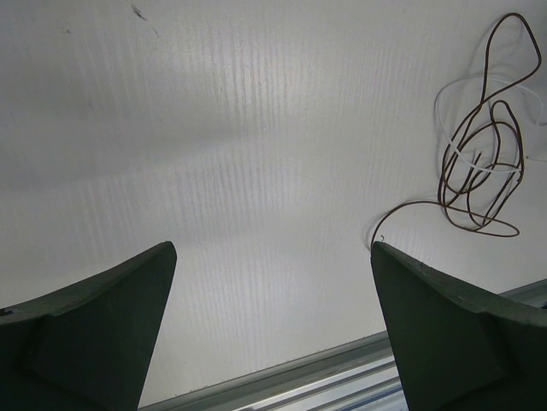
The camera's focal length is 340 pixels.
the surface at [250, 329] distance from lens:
271 millimeters
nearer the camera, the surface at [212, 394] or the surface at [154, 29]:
the surface at [154, 29]
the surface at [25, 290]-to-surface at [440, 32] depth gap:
30 millimeters
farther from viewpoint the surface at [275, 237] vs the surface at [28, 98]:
the surface at [275, 237]
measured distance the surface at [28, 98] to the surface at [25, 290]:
110 millimeters
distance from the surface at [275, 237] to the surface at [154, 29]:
147 millimeters
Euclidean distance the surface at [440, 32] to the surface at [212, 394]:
329 millimeters
